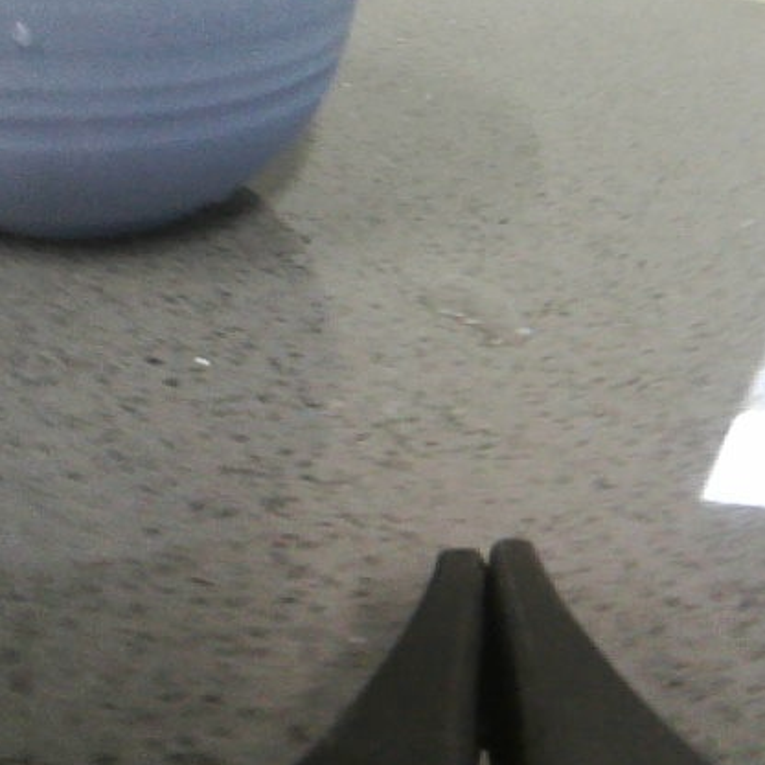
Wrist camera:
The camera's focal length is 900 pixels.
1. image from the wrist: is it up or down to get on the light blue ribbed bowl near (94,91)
Move the hand up.
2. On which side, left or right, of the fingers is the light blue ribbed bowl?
That's left.
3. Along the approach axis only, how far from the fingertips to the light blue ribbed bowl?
83 mm from the fingertips.
